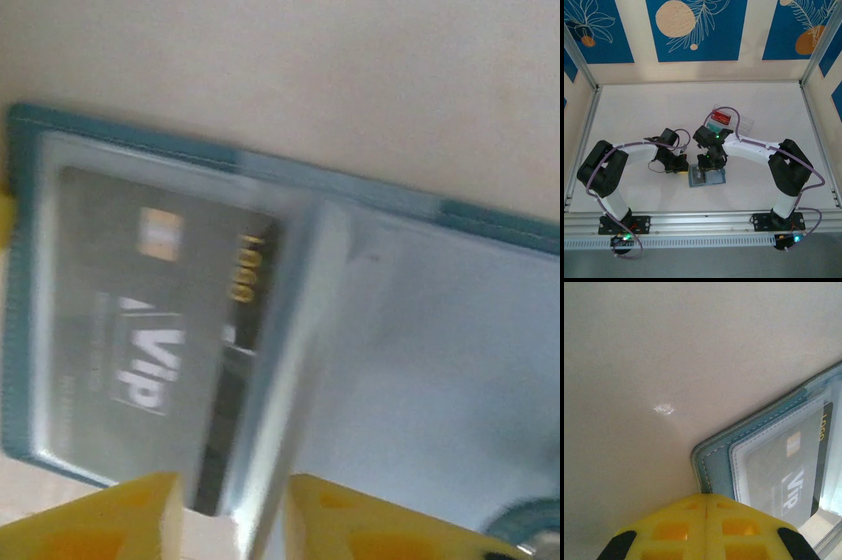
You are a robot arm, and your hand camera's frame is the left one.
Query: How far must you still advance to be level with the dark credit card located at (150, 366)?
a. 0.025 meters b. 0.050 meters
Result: b
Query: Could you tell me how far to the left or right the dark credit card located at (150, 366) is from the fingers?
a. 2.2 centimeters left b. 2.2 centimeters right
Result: a
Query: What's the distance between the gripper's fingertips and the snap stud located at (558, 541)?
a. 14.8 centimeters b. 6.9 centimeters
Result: b
